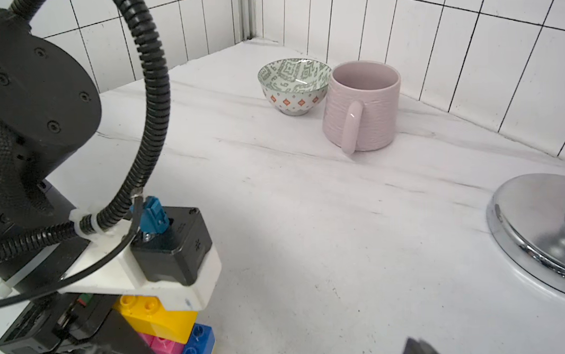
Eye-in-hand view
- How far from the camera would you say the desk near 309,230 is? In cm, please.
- About 40.4cm.
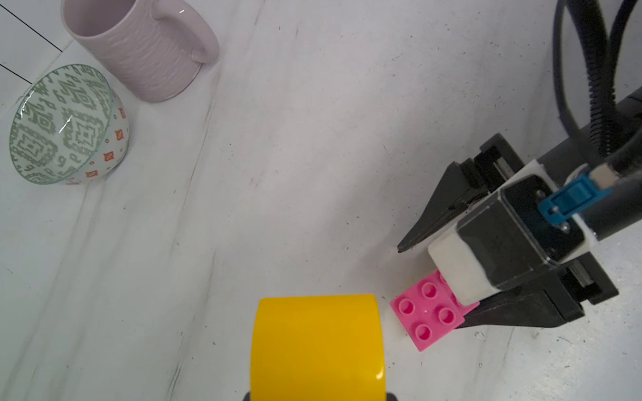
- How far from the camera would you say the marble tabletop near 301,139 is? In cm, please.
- About 31.1cm.
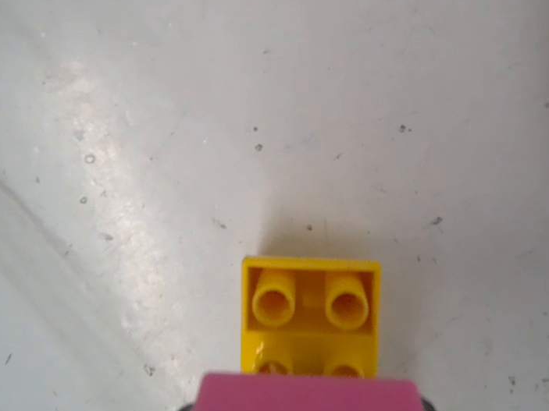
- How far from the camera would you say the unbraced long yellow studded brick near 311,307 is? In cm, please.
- About 12.7cm.
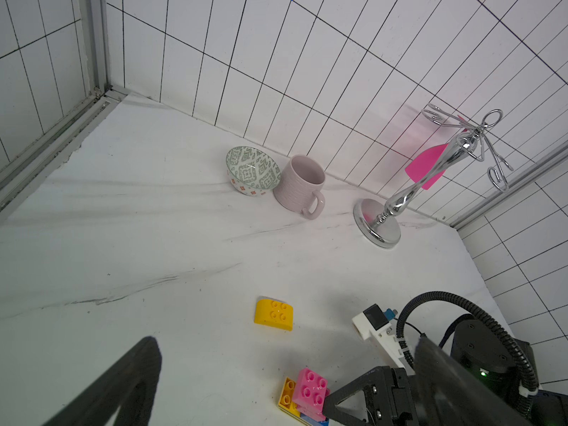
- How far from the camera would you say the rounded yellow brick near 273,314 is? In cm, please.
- About 36.5cm.
